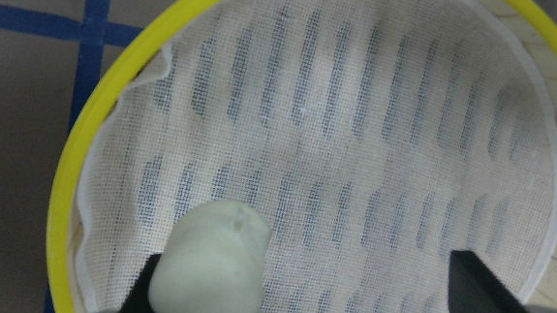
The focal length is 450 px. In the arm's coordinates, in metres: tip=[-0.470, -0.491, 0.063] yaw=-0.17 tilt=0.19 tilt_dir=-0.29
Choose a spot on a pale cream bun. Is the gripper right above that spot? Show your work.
Pale cream bun: pixel (211, 265)
Spot straight below the gripper: (283, 217)
Offset right in the picture ≈ -0.036 m
Offset up in the picture ≈ 0.018 m, after correcting for the viewing angle (in raw pixels, the point is below the landing spot)
Picture right, in the arm's axes = (cos(yaw), sin(yaw)) = (cos(-0.17), sin(-0.17)) = (0.986, -0.169)
Picture up, in the arm's axes = (-sin(yaw), cos(yaw)) = (0.169, 0.986)
Move = offset right · picture right + offset up · picture up = -0.036 · (0.986, -0.169) + 0.018 · (0.169, 0.986) = (-0.032, 0.024) m
New position = tip + move = (-0.470, -0.491) + (-0.032, 0.024) = (-0.502, -0.467) m
Length of the move = √((-0.032)² + 0.024²) = 0.040 m
Lined up (within 0.02 m)? 0.040 ≥ 0.02, so no
